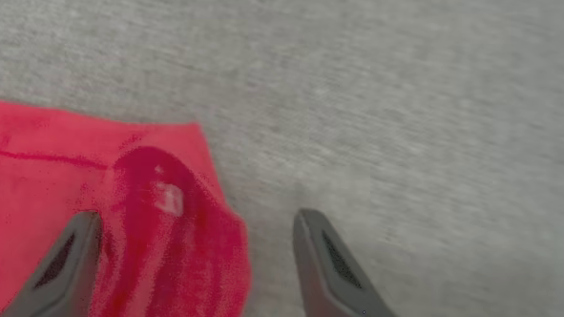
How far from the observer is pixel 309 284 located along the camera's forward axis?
0.094 metres

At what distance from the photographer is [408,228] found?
131mm

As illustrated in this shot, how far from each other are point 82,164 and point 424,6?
0.111 meters

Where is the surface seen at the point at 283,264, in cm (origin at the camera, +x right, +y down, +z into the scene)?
(0.0, 2.6, 11.9)

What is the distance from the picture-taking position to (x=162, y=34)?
4.96 inches

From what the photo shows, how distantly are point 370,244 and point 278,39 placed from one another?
0.061 meters

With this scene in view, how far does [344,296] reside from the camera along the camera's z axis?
0.084 meters

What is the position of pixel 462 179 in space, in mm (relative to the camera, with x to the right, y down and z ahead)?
(47, 5, 139)

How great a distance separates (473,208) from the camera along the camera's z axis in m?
0.137

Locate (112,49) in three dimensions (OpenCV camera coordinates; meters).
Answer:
(-0.046, -0.030, 0.121)

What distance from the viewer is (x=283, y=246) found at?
0.120 m

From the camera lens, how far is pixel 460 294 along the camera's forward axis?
130 mm

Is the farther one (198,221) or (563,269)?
(563,269)

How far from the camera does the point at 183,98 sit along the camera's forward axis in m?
0.123

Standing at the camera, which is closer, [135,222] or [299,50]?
[135,222]

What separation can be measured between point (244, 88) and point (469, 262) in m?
0.073

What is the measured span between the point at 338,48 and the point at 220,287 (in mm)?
75

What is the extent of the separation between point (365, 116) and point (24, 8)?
0.325 ft

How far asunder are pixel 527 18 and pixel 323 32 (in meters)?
0.067

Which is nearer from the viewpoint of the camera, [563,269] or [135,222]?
[135,222]

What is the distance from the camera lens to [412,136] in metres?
0.138
